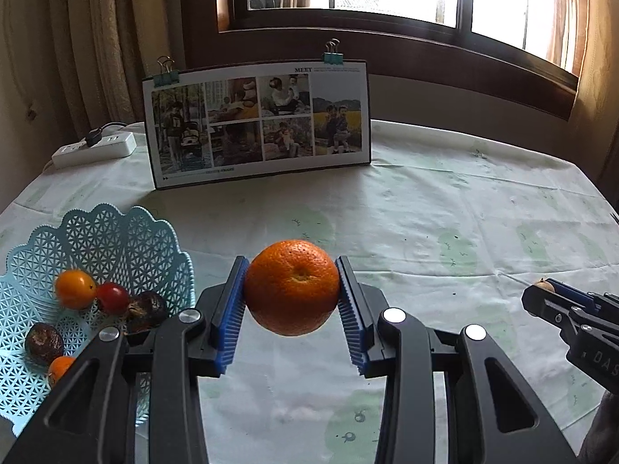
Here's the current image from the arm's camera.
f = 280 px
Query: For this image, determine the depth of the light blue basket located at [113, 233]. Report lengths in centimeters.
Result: about 21.6 cm
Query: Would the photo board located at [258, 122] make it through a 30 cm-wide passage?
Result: yes
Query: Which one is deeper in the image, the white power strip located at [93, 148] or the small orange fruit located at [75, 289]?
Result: the white power strip
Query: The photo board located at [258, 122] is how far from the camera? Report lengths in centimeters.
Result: about 33.1 cm
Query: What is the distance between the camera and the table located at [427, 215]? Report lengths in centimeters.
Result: about 28.5 cm
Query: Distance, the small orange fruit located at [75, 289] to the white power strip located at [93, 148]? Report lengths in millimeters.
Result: about 325 mm
